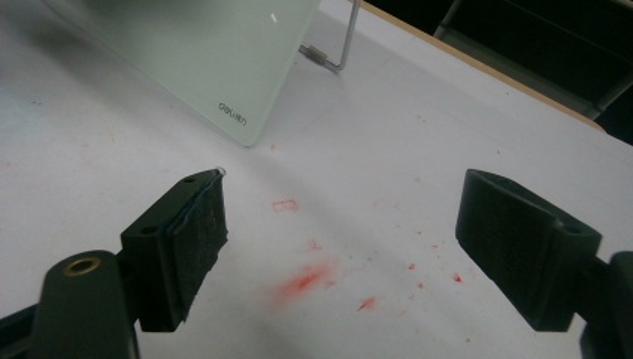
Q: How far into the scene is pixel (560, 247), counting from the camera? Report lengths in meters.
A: About 0.068 m.
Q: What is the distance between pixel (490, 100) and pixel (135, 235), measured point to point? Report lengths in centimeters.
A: The distance is about 38.7 cm.
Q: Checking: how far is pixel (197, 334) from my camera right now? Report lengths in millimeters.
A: It's about 128 mm away.
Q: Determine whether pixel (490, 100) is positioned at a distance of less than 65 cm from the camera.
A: Yes
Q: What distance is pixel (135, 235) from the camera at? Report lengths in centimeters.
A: Its depth is about 6.3 cm.
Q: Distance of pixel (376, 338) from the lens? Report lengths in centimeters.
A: I'd estimate 14.8 cm.
